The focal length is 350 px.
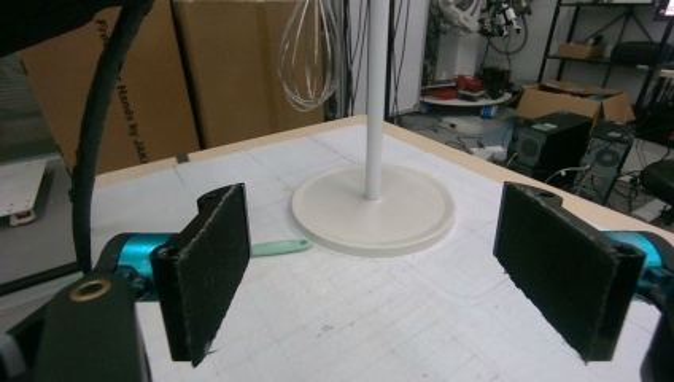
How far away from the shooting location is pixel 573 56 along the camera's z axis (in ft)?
8.650

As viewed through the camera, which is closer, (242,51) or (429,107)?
(242,51)

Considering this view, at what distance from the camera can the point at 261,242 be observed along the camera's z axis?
0.391 metres

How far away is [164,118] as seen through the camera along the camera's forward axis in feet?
5.609

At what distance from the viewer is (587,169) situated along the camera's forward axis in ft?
5.075

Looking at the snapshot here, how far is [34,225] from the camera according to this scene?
154.9 cm

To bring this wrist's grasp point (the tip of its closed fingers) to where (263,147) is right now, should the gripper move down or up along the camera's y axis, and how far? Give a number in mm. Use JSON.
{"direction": "up", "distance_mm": 89}

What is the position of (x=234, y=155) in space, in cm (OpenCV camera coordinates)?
(-18.2, -6.3, 61.2)

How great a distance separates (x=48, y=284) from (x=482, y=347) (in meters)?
1.483

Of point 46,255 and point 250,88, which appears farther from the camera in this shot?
point 250,88

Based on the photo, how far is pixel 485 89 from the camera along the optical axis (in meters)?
2.970

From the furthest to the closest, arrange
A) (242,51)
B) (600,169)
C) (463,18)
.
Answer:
(463,18) → (242,51) → (600,169)

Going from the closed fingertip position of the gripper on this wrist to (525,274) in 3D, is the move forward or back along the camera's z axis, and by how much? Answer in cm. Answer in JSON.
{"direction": "back", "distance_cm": 2.4}

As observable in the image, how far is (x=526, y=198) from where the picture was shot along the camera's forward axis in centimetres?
8.7

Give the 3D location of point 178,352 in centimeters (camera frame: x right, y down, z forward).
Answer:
(-3.1, 3.2, 6.8)

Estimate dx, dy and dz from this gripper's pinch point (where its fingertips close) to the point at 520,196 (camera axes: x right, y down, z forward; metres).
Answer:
(0.039, -0.007, -0.022)

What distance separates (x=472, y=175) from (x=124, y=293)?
1.727 feet

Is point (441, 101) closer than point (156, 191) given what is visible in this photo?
No

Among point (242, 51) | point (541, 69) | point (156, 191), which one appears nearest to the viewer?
point (156, 191)

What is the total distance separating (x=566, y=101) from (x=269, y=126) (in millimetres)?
1917

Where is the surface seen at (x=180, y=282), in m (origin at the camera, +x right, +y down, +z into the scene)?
(-0.030, 0.017, 0.065)

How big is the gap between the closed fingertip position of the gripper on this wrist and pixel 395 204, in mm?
326

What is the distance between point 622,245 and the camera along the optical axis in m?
0.063

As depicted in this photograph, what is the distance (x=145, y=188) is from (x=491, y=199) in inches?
19.42

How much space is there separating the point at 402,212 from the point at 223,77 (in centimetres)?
157.2

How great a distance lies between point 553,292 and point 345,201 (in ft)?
1.209

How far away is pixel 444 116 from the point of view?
9.395 feet
